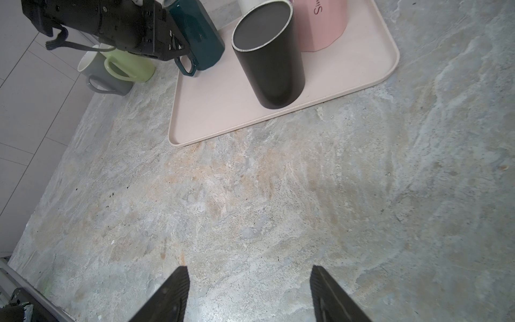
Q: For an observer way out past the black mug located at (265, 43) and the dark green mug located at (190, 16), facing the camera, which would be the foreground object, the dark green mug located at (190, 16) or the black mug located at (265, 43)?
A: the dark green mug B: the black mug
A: A
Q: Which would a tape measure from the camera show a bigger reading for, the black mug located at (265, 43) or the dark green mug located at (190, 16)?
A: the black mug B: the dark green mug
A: B
